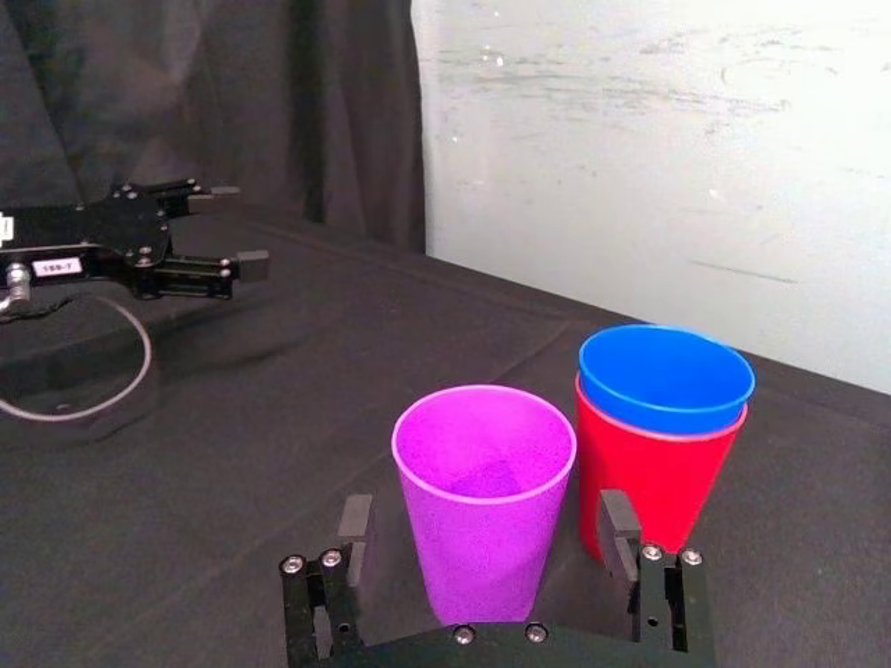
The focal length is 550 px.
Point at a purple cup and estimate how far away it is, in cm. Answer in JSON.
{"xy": [483, 452], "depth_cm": 23.0}
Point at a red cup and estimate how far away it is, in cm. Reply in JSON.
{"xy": [666, 472], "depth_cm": 20.0}
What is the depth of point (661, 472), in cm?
20.1
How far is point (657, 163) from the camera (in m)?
0.672
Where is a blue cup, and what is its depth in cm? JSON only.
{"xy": [663, 379], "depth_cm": 24.6}
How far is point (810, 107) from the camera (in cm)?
55.3
